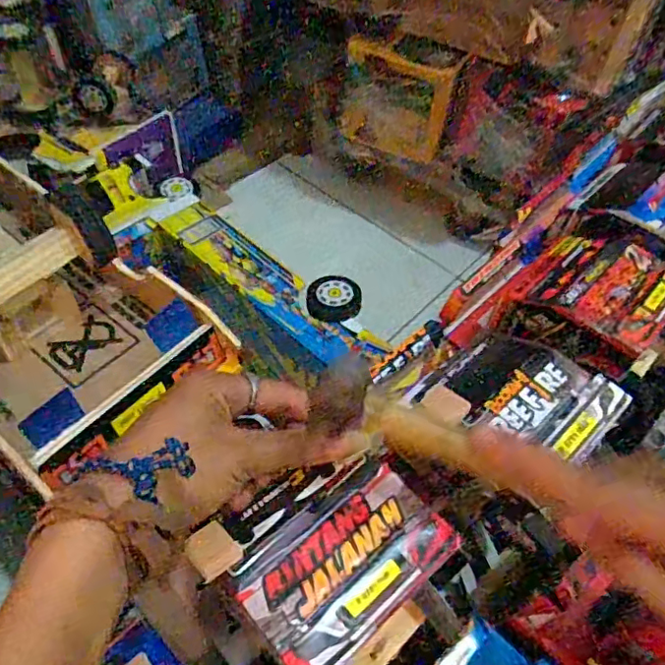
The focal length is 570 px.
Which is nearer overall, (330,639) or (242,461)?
(330,639)

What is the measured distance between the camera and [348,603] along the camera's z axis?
253 mm

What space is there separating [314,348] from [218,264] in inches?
5.89

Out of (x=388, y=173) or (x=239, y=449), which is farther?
(x=388, y=173)

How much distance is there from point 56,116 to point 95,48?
101mm

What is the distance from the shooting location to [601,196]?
1.540 ft

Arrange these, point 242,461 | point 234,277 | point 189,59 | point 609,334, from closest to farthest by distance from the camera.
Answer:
point 242,461 < point 609,334 < point 234,277 < point 189,59

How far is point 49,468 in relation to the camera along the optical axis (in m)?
0.346

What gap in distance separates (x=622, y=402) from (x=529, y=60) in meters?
0.492

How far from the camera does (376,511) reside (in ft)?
0.945

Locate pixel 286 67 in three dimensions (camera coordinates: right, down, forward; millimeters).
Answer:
(-70, -407, 867)

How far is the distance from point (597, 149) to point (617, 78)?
3.10 inches

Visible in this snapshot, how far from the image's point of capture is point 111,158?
2.372 feet

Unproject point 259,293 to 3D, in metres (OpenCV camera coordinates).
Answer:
(-0.078, -0.041, 0.599)

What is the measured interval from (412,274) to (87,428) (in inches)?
24.25

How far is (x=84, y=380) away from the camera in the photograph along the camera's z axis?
1.398 ft

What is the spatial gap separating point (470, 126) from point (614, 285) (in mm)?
434

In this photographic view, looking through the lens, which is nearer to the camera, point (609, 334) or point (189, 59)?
point (609, 334)

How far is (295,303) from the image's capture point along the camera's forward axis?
0.594 metres

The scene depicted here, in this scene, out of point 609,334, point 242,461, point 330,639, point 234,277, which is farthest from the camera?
point 234,277

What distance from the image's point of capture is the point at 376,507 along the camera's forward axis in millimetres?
289

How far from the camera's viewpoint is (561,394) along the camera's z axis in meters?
0.346

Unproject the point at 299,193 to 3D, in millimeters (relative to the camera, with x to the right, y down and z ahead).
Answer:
(-55, -234, 950)
